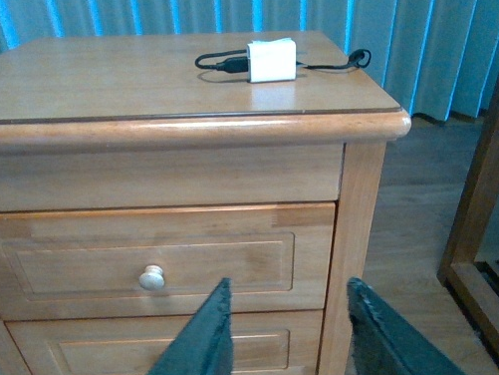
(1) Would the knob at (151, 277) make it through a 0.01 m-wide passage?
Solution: no
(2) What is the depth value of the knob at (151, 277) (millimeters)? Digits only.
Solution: 391
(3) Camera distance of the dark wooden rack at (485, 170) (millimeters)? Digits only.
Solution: 696
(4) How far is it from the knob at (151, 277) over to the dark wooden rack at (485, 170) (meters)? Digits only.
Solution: 0.610
